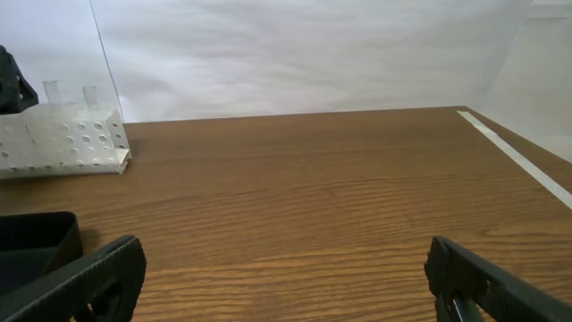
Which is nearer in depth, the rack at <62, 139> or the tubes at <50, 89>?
I'd say the rack.

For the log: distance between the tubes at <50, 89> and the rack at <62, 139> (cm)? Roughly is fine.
Straight line: 20 centimetres.

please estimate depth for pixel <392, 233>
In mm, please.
The depth is 348 millimetres.

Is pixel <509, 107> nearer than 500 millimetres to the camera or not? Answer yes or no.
No.

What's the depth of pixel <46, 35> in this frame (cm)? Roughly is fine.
About 49 centimetres.

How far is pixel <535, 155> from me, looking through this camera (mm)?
I'd say 515 millimetres.

